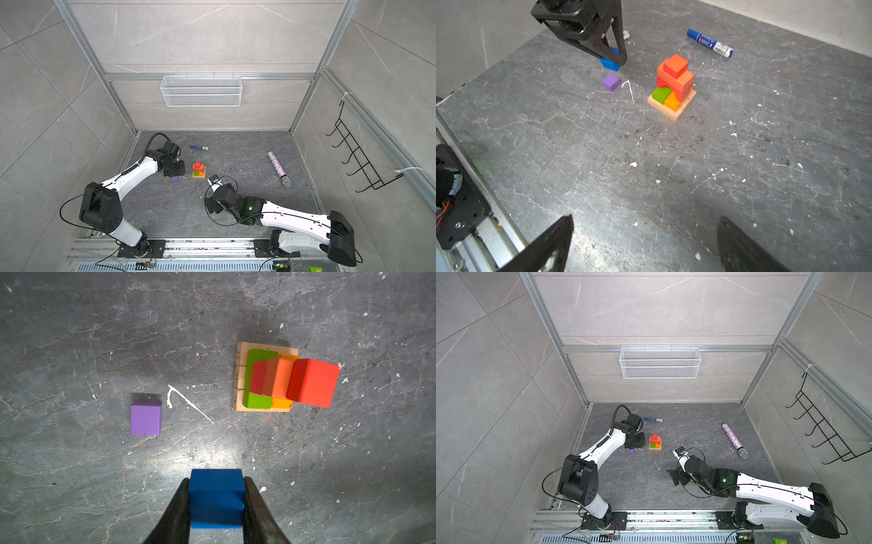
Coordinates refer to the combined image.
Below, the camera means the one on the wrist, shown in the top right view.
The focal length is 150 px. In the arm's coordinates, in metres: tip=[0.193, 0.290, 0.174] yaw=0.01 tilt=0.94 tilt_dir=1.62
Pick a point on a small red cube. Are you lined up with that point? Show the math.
Small red cube: at (675, 66)
Going straight down, the gripper lands at: (649, 220)
Offset right in the image ≈ 0.052 m
Offset up in the image ≈ 0.213 m
Image right, in the arm's axes = (cos(yaw), sin(yaw)) = (cos(0.01), sin(0.01)) = (1.000, 0.010)
Image up, in the arm's axes = (-sin(yaw), cos(yaw)) = (-0.010, 1.000)
Move = offset right × image right + offset up × image up = 0.052 × (1.000, 0.010) + 0.213 × (-0.010, 1.000) = (0.050, 0.214) m
New position = tip + move = (0.193, 0.290) + (0.050, 0.214) = (0.243, 0.504) m
Distance to move = √(0.050² + 0.214²) = 0.220 m
Lined up (within 0.02 m)? 0.220 ≥ 0.02, so no
